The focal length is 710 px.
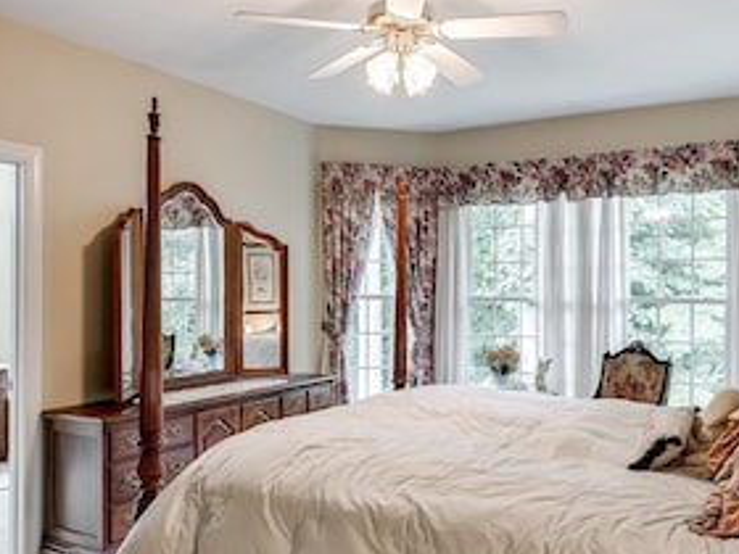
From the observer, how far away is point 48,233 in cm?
386

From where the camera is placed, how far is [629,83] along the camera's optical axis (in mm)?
4349

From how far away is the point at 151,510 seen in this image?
6.88 feet

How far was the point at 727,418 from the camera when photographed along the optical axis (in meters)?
2.13

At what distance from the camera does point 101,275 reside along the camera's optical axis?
413cm

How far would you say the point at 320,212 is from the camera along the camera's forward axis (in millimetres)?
5642

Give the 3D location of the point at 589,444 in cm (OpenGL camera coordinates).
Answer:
(74, -56, -231)

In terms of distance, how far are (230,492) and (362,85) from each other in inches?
126

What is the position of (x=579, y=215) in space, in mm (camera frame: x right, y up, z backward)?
(1583, 462, -5194)

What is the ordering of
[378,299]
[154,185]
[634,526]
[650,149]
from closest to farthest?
1. [634,526]
2. [154,185]
3. [650,149]
4. [378,299]

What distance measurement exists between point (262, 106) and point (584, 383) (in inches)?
122

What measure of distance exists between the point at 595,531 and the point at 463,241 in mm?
4250

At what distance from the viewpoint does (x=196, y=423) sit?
13.2 feet

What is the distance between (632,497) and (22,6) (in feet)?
11.1

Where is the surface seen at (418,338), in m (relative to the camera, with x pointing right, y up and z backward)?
(0.41, -0.50, -5.67)

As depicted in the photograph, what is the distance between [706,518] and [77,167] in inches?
141

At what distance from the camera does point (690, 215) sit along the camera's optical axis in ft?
15.8

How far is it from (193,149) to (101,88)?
71cm

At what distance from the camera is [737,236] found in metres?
4.58

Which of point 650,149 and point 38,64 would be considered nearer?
point 38,64

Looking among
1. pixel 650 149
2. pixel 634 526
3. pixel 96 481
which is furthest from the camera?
pixel 650 149

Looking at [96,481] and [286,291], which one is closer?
[96,481]

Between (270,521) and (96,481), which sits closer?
(270,521)
